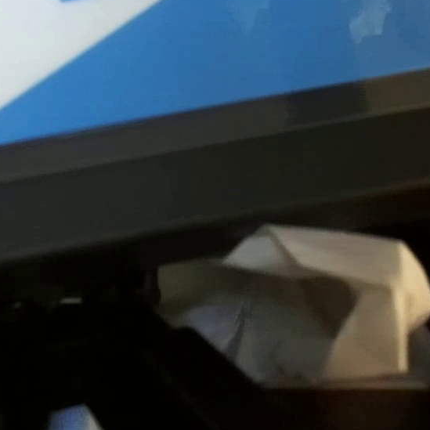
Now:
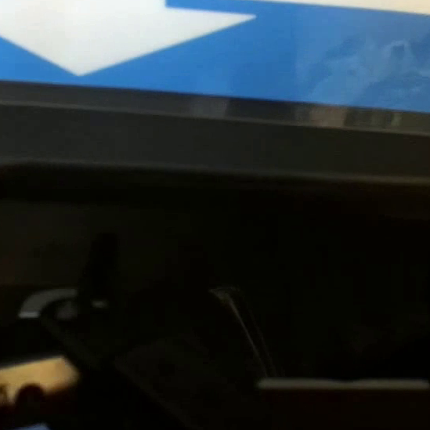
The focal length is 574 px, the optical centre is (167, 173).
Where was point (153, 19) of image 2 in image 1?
[47, 24]
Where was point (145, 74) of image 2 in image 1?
[45, 111]
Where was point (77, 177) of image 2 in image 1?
out of view
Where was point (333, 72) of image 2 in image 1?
[307, 36]
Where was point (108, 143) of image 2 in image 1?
[7, 226]
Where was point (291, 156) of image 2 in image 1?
[262, 183]
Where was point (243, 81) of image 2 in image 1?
[179, 86]
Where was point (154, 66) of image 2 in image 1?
[55, 95]
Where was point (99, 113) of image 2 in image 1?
out of view
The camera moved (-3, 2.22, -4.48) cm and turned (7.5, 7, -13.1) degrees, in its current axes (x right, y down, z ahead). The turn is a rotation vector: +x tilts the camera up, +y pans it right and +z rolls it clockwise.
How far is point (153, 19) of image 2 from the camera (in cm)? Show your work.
Match in image 1: (47, 24)
Lens distortion: small
Corrected for the turn = (47, 24) rotated by (-7.5, -7, 13.1) degrees = (6, 67)
Disparity in x = 6 − 153 = -147 px
Pixels from centre = 6 − 167 = -161 px
Depth = (focal length × move right − pixels from centre × move ahead) ÷ disparity = (574 × (-3) − (-161) × (-4.48)) ÷ (-147) = (-1722 − 721.28) ÷ (-147) = -2443.28 ÷ (-147) = 16.6 cm
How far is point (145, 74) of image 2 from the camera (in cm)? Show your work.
Match in image 1: (45, 111)
Lens distortion: small
Corrected for the turn = (45, 111) rotated by (-7.5, -7, 13.1) degrees = (-19, 150)
Disparity in x = -19 − 145 = -164 px
Pixels from centre = -19 − 167 = -186 px
Depth = (focal length × move right − pixels from centre × move ahead) ÷ disparity = (574 × (-3) − (-186) × (-4.48)) ÷ (-164) = (-1722 − 833.28) ÷ (-164) = -2555.28 ÷ (-164) = 15.6 cm
